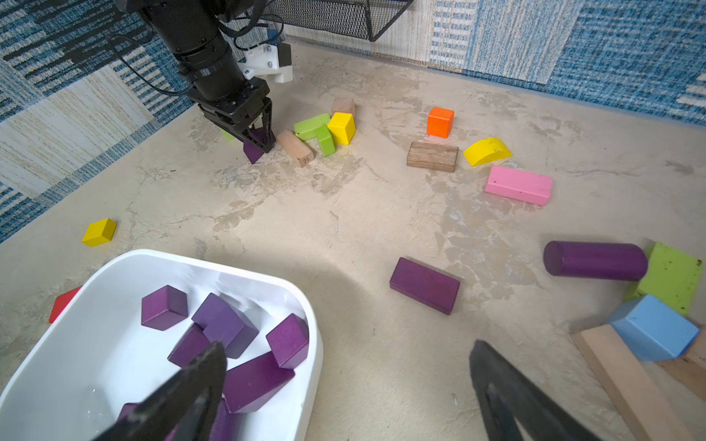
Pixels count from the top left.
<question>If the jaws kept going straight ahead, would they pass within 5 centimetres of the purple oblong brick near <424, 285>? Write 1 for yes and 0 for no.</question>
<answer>0</answer>
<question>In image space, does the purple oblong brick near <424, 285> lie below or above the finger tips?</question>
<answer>In the image, the purple oblong brick near <424, 285> is above the finger tips.</answer>
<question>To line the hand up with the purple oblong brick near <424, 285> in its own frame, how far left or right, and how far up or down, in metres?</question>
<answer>Go 0.07 metres right and 0.07 metres down.</answer>
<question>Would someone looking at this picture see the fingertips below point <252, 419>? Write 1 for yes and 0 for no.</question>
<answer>0.</answer>
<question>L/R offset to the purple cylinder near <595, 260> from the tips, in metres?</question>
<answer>My estimate is 0.21 metres right.</answer>
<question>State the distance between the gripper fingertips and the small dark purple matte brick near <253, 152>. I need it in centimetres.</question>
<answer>That's about 35 centimetres.</answer>
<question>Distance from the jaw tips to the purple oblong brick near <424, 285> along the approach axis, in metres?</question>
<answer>I'd say 0.12 metres.</answer>
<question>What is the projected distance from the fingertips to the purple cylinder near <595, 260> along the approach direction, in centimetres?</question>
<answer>I'd say 11 centimetres.</answer>
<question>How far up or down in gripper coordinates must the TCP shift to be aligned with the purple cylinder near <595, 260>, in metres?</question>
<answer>Move 0.03 metres down.</answer>
